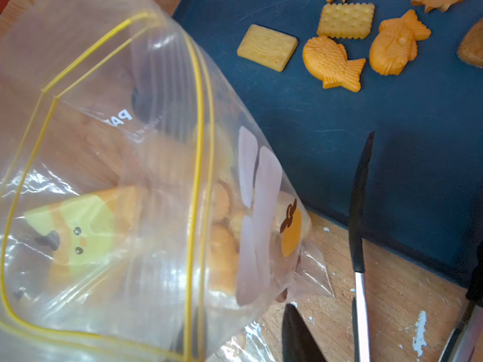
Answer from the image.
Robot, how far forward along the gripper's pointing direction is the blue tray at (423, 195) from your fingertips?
Approximately 4.5 inches.
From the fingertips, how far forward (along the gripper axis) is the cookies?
About 8.6 inches along the axis.
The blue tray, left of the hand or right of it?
Looks like right.
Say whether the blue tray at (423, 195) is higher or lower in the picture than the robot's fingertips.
The blue tray at (423, 195) is higher in the picture.
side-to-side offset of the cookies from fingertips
Just about 3.8 inches to the right.
